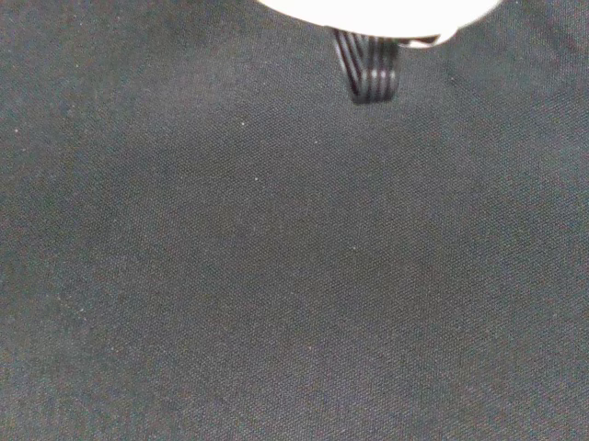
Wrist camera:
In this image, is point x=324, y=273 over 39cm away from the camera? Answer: No.
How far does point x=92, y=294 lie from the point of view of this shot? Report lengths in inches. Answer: Approximately 6.8in.
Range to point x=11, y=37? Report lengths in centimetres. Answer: Approximately 18.8cm.
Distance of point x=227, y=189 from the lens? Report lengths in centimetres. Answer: Approximately 17.8cm.
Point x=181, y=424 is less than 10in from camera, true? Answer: Yes.
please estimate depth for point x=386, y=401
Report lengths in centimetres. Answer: Approximately 16.6cm.
